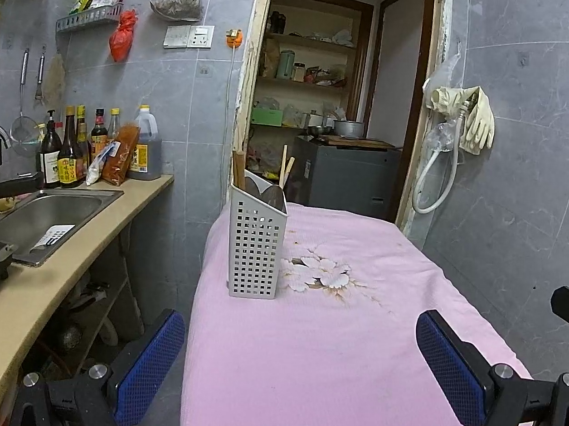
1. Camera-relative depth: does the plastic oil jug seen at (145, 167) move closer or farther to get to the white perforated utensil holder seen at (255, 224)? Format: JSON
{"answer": "closer"}
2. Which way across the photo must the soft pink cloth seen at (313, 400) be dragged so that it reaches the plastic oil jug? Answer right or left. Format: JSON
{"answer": "left"}
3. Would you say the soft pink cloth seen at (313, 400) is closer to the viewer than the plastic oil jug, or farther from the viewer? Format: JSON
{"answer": "closer"}
